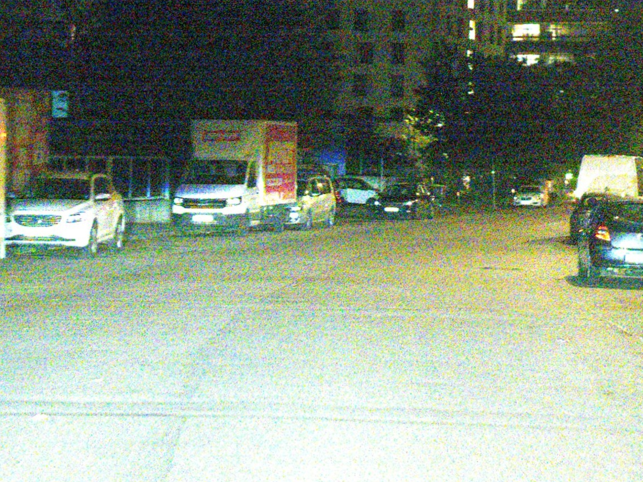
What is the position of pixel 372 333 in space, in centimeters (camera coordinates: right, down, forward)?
(53, 96, 1998)

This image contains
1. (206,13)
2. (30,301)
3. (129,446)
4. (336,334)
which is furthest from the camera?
(206,13)

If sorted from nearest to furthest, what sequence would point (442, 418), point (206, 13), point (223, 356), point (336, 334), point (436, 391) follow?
point (442, 418), point (436, 391), point (223, 356), point (336, 334), point (206, 13)

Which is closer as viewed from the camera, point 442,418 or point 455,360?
point 442,418

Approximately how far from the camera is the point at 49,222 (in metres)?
36.1

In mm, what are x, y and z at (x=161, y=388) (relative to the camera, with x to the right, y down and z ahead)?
(-1191, 1097, 14206)

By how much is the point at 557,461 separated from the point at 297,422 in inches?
76.7

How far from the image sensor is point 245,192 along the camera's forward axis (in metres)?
51.2

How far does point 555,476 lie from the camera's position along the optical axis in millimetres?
10523

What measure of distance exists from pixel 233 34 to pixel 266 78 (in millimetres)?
2160

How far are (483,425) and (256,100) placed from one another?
1875 inches

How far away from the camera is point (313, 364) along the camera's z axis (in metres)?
16.4

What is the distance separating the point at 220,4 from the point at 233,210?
11.0 metres

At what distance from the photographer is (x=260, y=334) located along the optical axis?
19.2m

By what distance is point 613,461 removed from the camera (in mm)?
11195

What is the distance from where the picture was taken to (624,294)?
97.0 feet

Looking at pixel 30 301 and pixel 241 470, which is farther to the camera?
pixel 30 301

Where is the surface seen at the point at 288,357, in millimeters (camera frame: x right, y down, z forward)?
(-293, 1027, 16961)

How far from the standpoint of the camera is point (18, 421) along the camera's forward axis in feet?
40.1

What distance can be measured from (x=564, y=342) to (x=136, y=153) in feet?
132

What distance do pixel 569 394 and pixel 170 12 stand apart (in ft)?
151

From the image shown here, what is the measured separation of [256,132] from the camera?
2079 inches

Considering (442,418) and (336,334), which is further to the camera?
(336,334)
